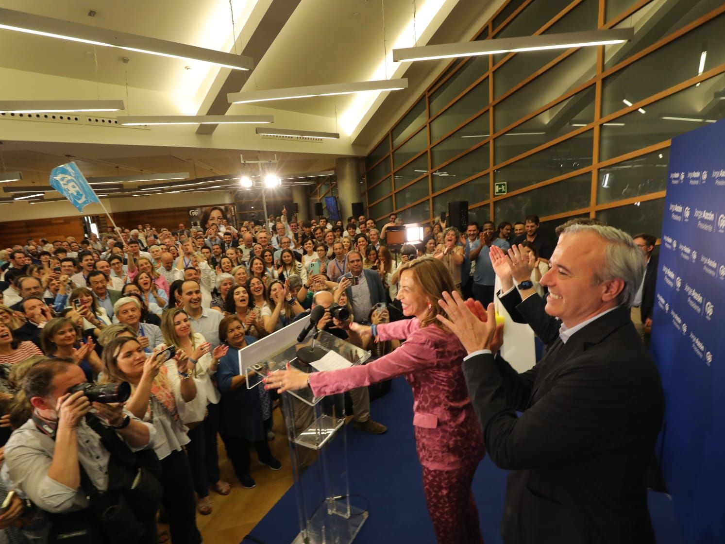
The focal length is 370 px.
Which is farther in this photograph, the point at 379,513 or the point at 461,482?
the point at 379,513

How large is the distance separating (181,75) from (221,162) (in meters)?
6.51

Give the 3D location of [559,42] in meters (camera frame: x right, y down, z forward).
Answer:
(2.15, -2.50, 4.02)

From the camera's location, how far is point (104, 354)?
1917 millimetres

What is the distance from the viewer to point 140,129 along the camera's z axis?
825 centimetres

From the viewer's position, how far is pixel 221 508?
265cm

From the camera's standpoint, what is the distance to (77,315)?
3.14 meters

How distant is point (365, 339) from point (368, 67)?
29.1ft

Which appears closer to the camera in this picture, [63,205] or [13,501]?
[13,501]

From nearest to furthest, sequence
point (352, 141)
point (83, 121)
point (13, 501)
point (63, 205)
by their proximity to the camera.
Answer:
point (13, 501), point (83, 121), point (352, 141), point (63, 205)

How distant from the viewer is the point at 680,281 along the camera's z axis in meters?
2.21

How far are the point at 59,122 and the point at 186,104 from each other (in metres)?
2.49

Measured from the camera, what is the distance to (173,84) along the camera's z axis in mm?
8173

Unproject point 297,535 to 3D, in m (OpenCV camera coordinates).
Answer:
(-0.41, 1.65, 2.32)

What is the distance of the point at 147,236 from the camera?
40.7 ft

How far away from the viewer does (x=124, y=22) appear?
585 cm

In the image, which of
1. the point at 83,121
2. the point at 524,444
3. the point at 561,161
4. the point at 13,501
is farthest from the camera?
the point at 83,121

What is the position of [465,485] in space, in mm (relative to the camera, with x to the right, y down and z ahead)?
(479, 987, 1708)

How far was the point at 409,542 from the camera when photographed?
227 centimetres

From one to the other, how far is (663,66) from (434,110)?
5.55 m

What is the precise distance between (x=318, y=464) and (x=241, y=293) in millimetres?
1719

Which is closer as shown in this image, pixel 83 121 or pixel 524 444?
pixel 524 444

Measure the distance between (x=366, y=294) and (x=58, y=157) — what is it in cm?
1003
